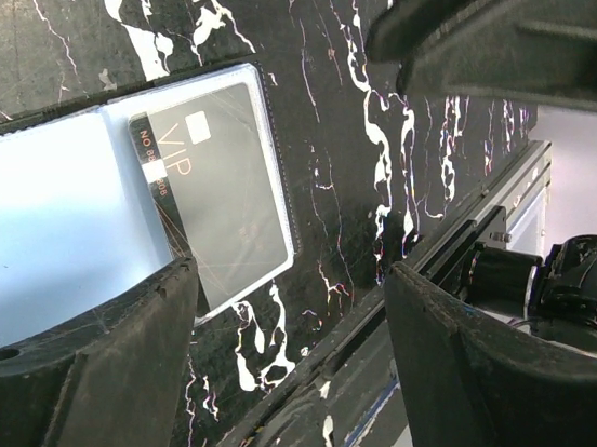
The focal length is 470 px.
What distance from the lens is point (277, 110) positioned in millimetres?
231

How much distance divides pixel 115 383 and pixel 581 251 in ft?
1.35

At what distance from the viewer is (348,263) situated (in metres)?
0.30

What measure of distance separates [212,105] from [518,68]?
0.11m

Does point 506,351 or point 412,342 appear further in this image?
point 412,342

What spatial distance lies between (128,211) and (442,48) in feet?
0.38

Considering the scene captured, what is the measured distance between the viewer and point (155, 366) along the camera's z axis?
0.346 feet

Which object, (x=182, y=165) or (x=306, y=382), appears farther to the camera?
(x=306, y=382)

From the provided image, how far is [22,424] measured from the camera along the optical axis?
0.183 ft

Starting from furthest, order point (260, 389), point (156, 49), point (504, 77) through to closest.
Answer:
point (260, 389), point (156, 49), point (504, 77)

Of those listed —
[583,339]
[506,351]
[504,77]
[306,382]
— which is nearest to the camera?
[506,351]

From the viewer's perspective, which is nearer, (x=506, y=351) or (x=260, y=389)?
(x=506, y=351)

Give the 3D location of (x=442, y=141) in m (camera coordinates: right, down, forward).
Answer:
(0.119, -0.067, 0.384)

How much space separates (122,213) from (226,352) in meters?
0.10

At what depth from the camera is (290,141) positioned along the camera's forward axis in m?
0.24

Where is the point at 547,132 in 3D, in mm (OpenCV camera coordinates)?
(340, -125, 633)

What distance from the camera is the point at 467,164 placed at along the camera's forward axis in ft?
1.42

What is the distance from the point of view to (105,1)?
6.24 inches

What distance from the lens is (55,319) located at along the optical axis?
15.3cm

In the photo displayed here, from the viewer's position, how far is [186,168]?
178 mm

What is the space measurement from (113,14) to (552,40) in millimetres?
144

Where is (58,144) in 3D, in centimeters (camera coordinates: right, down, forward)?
(-7.5, -2.5, 14.5)

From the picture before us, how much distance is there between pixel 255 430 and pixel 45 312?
15.2 cm
